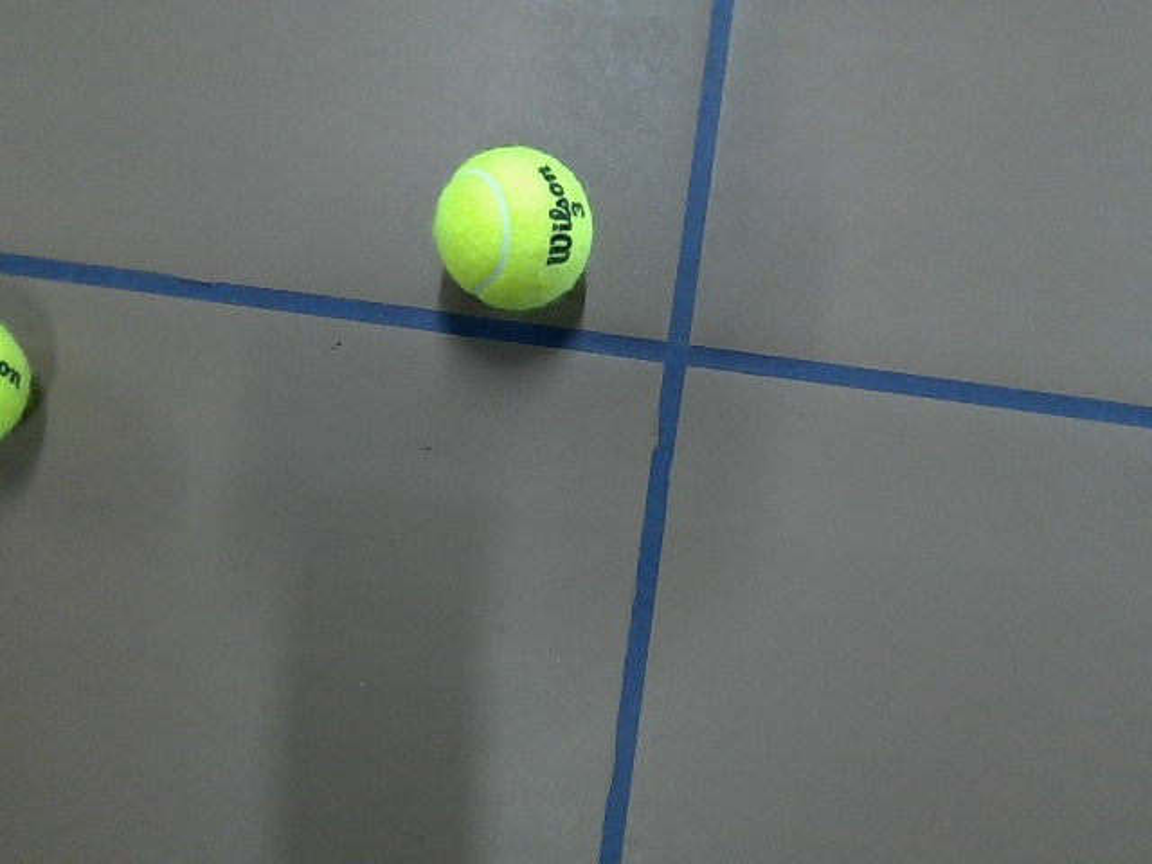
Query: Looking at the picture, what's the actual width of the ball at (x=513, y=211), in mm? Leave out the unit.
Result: 66
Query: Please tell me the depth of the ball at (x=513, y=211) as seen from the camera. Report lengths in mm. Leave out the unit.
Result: 328
